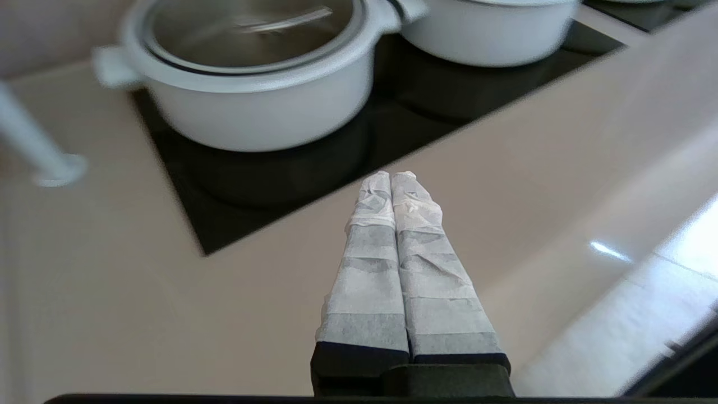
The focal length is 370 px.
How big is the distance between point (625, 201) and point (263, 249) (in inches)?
17.25

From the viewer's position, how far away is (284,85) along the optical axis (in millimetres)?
397

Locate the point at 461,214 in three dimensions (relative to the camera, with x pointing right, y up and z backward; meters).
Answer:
(0.123, -0.009, -0.437)

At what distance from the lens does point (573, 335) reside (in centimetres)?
35.0

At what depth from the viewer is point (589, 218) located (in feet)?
1.407

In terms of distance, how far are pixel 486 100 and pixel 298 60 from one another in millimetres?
304

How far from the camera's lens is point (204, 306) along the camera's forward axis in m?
0.368

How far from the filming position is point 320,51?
16.65 inches

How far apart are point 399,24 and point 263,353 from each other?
1.580 ft

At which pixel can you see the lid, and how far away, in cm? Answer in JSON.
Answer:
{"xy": [246, 31], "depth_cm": 62.5}

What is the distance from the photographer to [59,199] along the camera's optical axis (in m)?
0.441

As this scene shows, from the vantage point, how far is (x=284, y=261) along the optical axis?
1.315 ft

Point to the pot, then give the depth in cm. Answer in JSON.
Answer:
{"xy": [253, 111], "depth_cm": 42.5}

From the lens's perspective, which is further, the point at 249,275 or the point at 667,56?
the point at 667,56

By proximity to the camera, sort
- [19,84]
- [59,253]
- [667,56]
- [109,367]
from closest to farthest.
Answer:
[109,367]
[59,253]
[19,84]
[667,56]

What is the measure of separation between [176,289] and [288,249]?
0.395ft

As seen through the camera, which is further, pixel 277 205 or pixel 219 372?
pixel 277 205

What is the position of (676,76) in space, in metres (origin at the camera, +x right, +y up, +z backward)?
(0.527, 0.219, -0.600)

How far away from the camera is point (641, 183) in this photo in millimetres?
459
